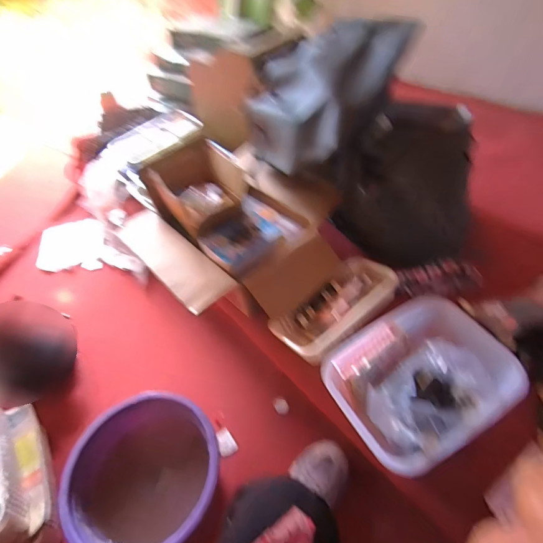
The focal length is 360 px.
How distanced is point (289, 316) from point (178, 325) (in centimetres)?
40.6

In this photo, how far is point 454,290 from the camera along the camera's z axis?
76.9 centimetres

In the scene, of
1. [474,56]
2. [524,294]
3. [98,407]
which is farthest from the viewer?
[474,56]

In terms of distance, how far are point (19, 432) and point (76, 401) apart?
6.13 inches

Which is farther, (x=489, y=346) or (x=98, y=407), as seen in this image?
(x=98, y=407)

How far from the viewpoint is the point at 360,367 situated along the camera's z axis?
62.0cm

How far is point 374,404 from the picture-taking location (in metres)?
0.562

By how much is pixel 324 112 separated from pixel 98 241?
898mm

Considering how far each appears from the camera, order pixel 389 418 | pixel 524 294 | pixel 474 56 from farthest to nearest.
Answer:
pixel 474 56 > pixel 524 294 > pixel 389 418

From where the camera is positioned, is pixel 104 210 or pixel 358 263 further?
pixel 104 210

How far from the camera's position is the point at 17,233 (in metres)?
1.388

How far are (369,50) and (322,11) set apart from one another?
3.547 ft

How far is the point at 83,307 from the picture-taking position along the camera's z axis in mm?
1095

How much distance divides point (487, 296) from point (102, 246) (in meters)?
1.135

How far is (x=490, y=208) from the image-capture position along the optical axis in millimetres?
997

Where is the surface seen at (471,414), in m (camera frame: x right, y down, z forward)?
(0.305, 0.218, 0.556)

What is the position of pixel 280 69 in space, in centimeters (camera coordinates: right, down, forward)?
(2.1, -47.9, 86.5)

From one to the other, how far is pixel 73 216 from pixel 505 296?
1412mm

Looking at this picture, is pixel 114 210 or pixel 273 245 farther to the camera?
pixel 114 210

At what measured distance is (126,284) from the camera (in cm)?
114.5

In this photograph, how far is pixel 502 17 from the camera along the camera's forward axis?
1401 millimetres

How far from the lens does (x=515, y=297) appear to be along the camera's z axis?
0.735m

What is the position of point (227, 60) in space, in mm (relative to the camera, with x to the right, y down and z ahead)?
(-116, -558, 966)
